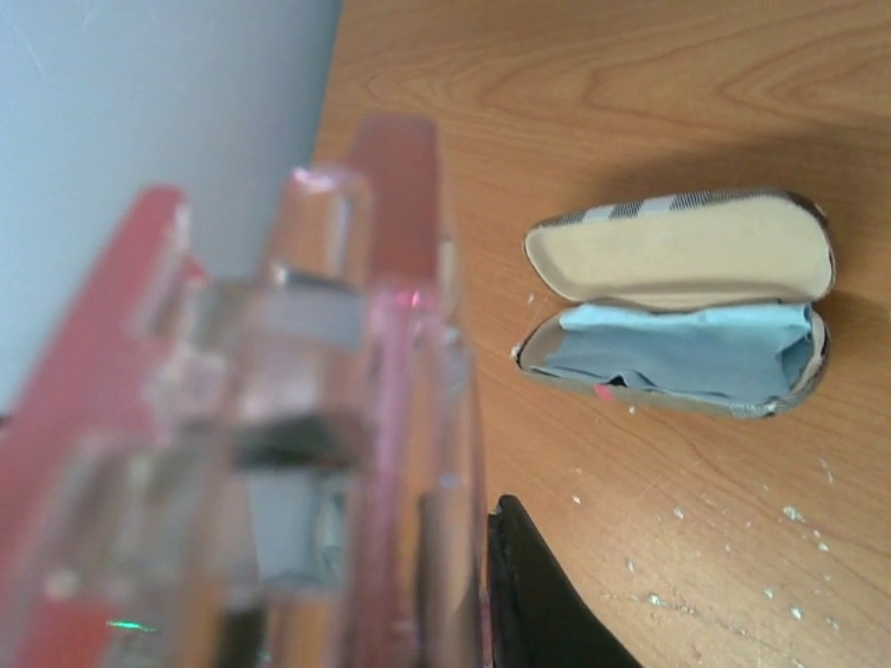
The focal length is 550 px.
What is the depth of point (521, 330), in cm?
38.6
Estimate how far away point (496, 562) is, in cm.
7.2
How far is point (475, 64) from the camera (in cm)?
44.0
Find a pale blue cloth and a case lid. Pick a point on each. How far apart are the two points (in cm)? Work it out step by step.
Pale blue cloth: at (726, 354), depth ≈ 25.7 cm
Case lid: at (691, 251), depth ≈ 27.4 cm
Difference in the image plane ≈ 5.2 cm
Depth difference = 27.4 − 25.7 = 1.7 cm
Straight-line distance = √(difference in the image plane² + depth difference²) = √(5.2² + 1.7²) = 5.5 cm
